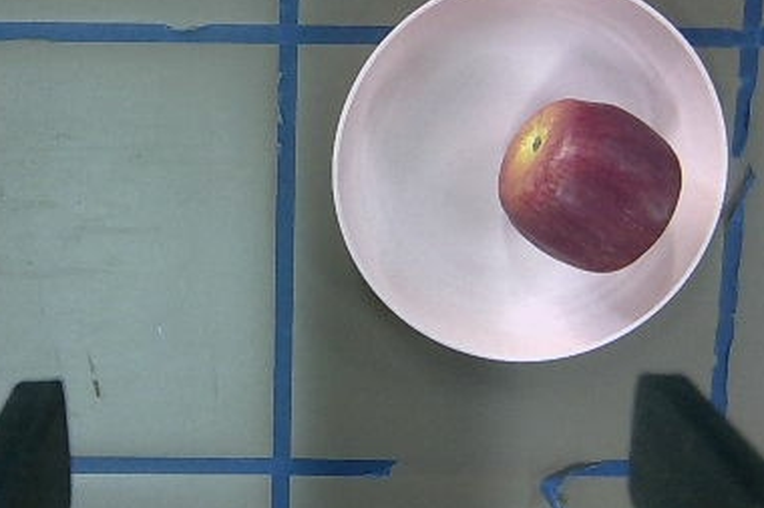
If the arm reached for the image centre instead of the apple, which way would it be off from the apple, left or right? left
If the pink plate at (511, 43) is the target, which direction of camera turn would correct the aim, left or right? right
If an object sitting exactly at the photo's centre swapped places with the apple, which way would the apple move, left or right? left
